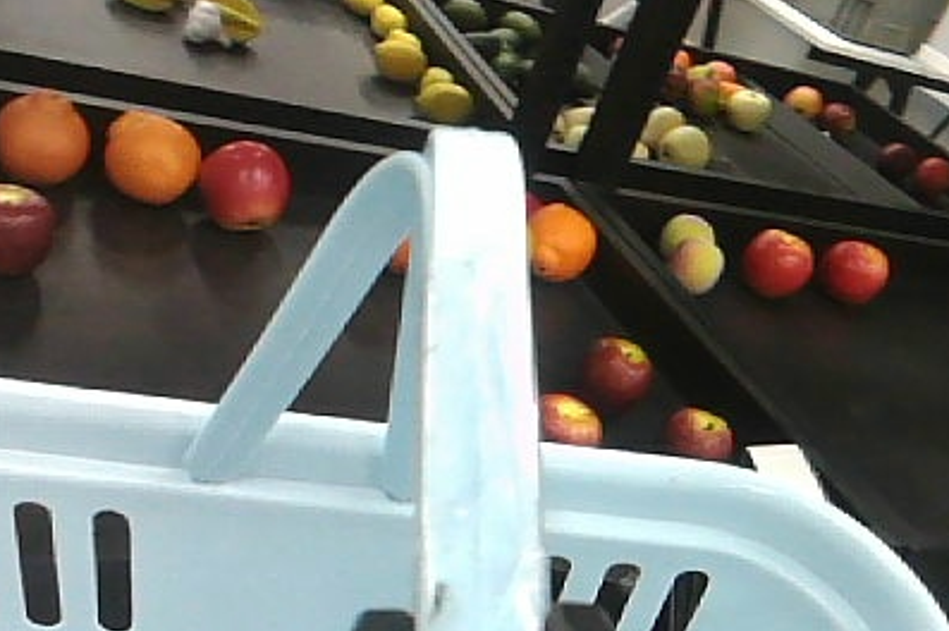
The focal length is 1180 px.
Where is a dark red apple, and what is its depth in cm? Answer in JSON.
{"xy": [10, 225], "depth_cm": 101.5}
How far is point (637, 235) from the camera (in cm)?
146.8
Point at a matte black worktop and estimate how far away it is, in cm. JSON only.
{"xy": [173, 307], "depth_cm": 109.6}
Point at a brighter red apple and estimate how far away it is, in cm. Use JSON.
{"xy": [245, 182], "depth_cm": 122.1}
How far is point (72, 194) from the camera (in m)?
1.21
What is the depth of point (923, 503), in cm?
127.1
